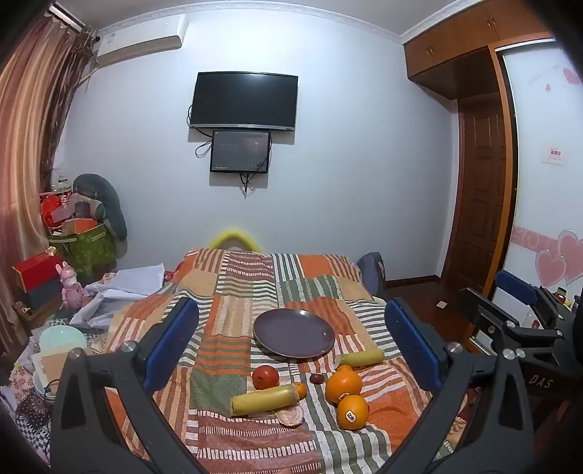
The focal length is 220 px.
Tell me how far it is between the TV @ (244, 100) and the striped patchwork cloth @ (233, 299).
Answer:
1.30 m
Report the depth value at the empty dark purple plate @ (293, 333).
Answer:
0.50 m
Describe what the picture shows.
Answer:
Black gripper arms reach towards a bed with a striped, patterned cover, where a dark round plate lies among fruit-like and vegetable-like items, with two screens on the pale wall behind and a wooden door to the right.
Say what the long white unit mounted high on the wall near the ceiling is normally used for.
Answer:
cooling or heating the room
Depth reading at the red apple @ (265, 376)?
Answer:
0.33 m
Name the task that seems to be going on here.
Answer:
sorting or placing food items on a plate
